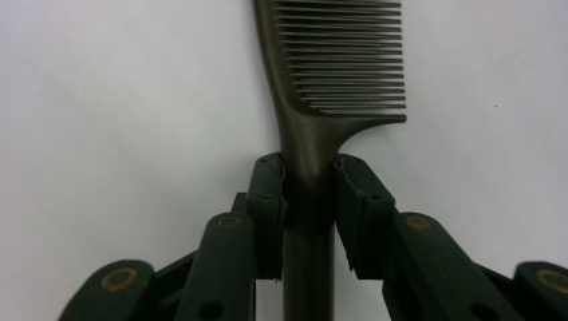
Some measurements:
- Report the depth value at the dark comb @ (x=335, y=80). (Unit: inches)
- 3.3in.
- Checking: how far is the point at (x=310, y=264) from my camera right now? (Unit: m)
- 0.088m.
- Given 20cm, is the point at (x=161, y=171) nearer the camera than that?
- Yes.
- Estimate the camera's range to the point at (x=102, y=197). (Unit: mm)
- 100mm.
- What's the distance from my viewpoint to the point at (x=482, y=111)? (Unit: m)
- 0.116m.
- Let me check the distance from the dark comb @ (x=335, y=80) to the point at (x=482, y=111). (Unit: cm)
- 7.3cm.
